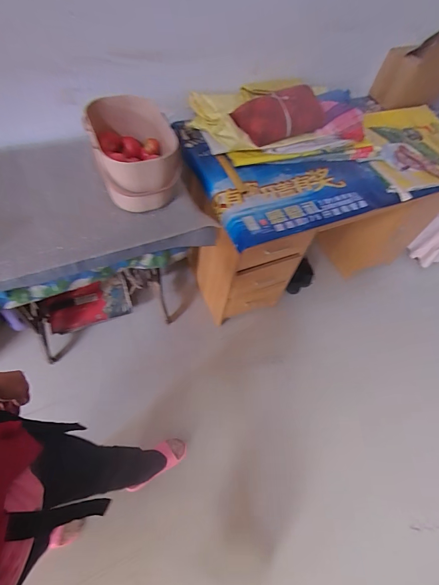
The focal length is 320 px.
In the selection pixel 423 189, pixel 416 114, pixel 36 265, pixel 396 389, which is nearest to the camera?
pixel 36 265

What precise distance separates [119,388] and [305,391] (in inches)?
32.10

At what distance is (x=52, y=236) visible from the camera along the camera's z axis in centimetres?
78.6

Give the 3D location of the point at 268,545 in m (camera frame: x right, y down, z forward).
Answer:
(0.166, 0.866, 1.091)

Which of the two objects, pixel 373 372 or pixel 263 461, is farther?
pixel 373 372

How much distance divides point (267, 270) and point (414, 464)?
3.285 ft

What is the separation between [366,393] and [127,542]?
111.8 centimetres

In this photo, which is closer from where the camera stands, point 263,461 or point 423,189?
point 423,189

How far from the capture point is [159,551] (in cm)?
105.8

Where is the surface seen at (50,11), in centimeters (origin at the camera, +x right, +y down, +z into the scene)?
(-39.2, -65.3, 73.9)

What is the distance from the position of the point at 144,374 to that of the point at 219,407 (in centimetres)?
35.9

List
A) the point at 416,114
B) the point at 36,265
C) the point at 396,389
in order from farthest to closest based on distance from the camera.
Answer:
the point at 396,389
the point at 416,114
the point at 36,265

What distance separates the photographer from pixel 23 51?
0.842 metres

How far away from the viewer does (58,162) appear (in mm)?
905

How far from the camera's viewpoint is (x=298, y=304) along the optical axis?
1987 mm

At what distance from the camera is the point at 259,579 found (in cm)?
101.0

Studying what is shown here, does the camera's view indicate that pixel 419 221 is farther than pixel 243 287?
Yes

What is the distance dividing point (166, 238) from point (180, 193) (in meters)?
0.150

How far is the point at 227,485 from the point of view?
48.24 inches

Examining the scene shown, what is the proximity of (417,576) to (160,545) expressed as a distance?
0.889m

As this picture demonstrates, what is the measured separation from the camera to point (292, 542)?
109.8cm

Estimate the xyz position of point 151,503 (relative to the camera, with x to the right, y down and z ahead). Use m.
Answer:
(-0.249, 0.771, 1.162)

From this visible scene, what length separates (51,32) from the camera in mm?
788
